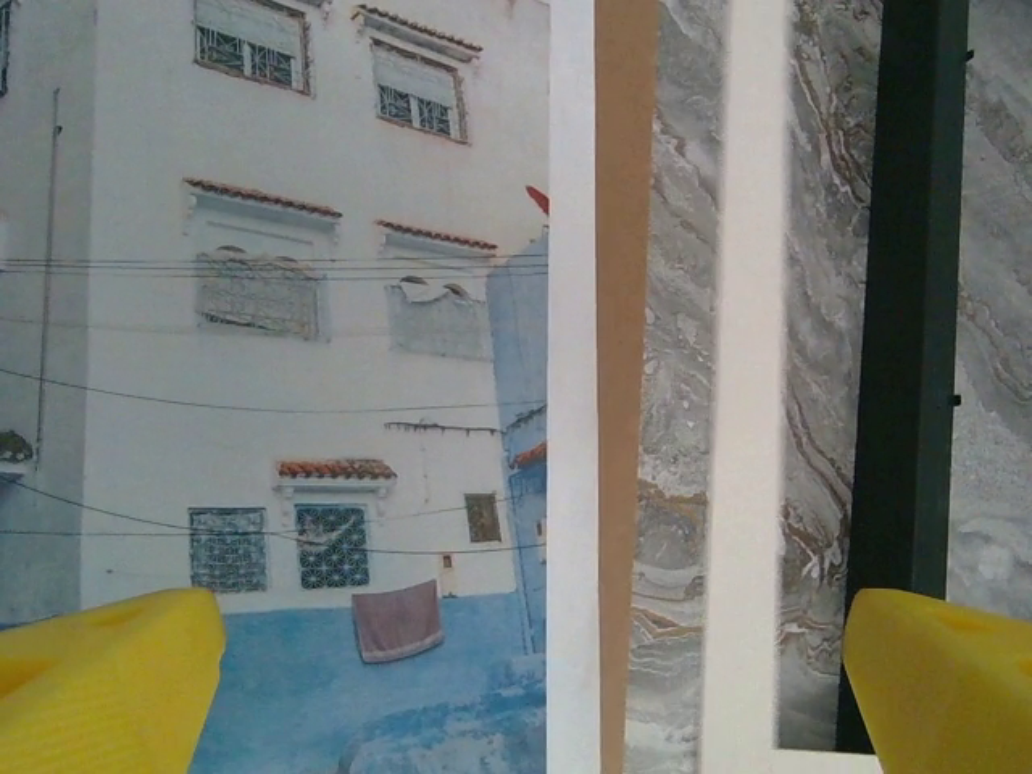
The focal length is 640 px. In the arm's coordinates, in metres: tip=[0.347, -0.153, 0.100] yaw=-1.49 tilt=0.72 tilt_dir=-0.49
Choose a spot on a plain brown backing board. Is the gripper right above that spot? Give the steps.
Plain brown backing board: pixel (621, 100)
Where the gripper would land: (404, 561)
Error right in the picture ≈ 0.068 m
Error up in the picture ≈ 0.144 m
Picture right, in the arm's axes = (cos(yaw), sin(yaw)) = (cos(-1.49), sin(-1.49)) = (0.081, -0.997)
Picture up, in the arm's axes = (-sin(yaw), cos(yaw)) = (0.997, 0.081)
Move = error right × picture right + error up × picture up = 0.068 × (0.081, -0.997) + 0.144 × (0.997, 0.081) = (0.149, -0.056) m
New position = tip + move = (0.347, -0.153) + (0.149, -0.056) = (0.496, -0.209) m
Length of the move = √(0.149² + (-0.056)²) = 0.159 m
Lined up (within 0.02 m)? 0.159 ≥ 0.02, so no
